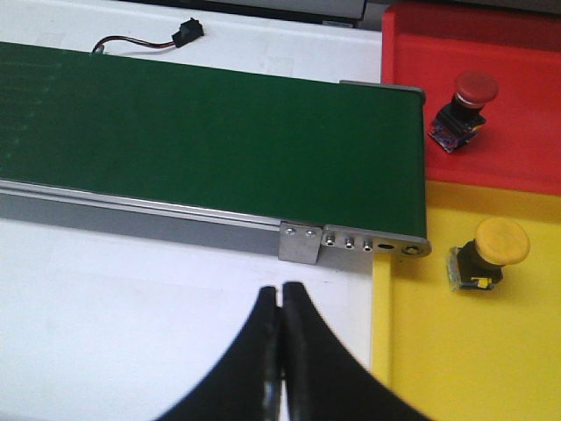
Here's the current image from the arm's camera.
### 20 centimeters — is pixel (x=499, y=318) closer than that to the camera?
Nope.

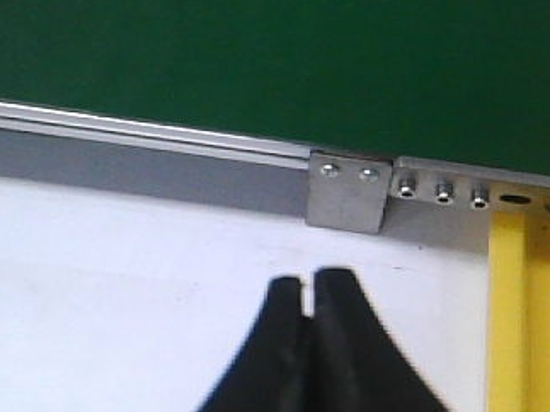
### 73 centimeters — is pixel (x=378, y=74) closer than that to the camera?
Yep.

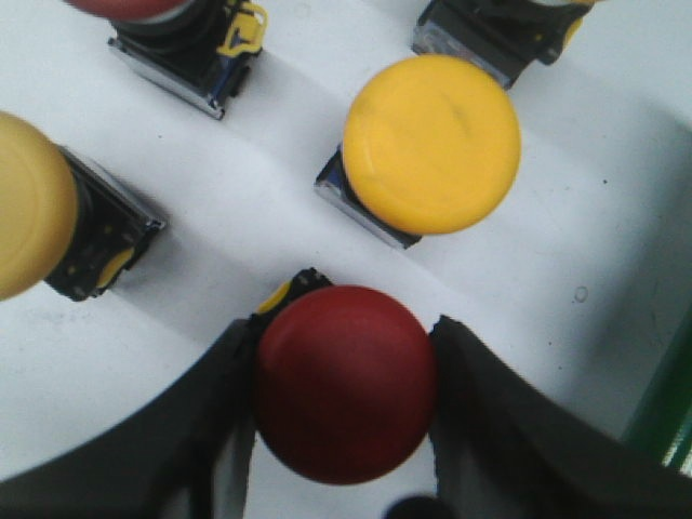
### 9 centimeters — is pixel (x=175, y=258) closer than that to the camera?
Nope.

